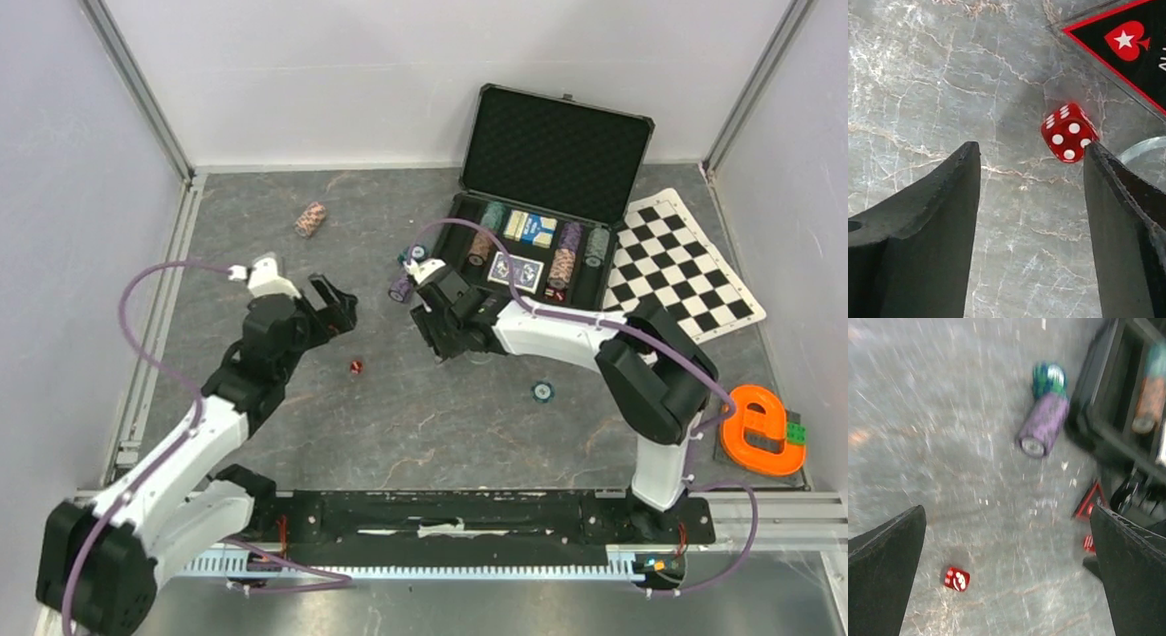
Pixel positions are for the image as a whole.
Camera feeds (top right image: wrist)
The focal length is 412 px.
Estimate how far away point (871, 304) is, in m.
0.054
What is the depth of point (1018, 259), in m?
0.191
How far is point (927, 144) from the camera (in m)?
0.175
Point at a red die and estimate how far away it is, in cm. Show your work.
Position in the image: (1069, 132)
Edges: (1049, 146), (1089, 121)
Size in pixels = sqrt((1089 - 1049)**2 + (146 - 121)**2) = 47 px
Actual size ~ 1.9 cm
Depth = focal length * actual size / size in pixels = 412 * 1.9 / 47 = 16.7 cm
